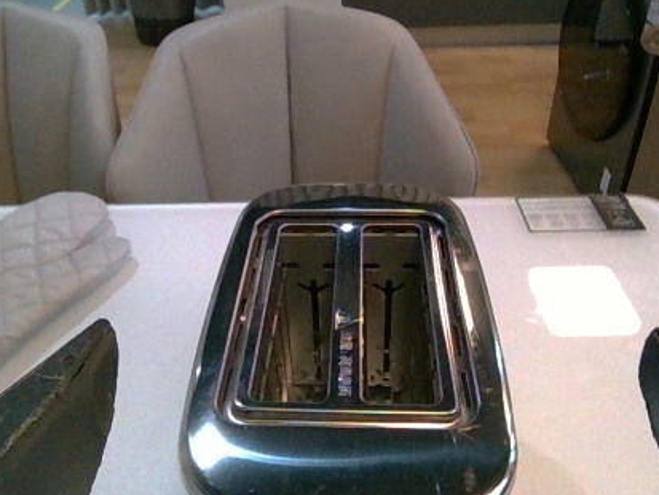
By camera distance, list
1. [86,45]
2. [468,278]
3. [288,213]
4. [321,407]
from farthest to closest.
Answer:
[86,45] > [288,213] > [468,278] > [321,407]

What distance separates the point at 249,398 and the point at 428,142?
628 mm

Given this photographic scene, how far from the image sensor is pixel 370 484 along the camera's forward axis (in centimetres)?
26.0

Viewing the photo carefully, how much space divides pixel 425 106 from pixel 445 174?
0.324 ft

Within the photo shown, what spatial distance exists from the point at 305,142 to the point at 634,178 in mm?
1226

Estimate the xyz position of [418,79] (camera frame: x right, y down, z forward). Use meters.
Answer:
(0.124, -0.234, 0.868)

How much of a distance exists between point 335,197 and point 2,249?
411 mm

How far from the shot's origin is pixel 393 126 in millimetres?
894

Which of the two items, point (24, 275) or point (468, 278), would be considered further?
point (24, 275)

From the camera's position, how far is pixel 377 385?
483mm

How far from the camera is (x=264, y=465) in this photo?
268 millimetres

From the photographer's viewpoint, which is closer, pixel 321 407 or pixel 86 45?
pixel 321 407

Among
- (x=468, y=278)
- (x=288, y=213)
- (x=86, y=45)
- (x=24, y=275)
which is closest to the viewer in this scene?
(x=468, y=278)

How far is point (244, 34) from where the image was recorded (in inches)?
34.21

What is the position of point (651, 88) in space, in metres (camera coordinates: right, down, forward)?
(0.853, -0.420, 1.652)

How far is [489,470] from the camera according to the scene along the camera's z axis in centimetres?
26.3

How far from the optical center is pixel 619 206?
2.476 ft

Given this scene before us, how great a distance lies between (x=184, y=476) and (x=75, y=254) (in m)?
0.436

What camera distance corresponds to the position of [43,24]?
2.932ft

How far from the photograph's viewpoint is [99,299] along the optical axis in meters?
0.638

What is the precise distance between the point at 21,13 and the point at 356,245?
776mm

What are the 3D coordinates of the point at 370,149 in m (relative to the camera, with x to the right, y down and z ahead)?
(0.060, -0.143, 0.918)

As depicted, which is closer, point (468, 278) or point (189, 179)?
point (468, 278)
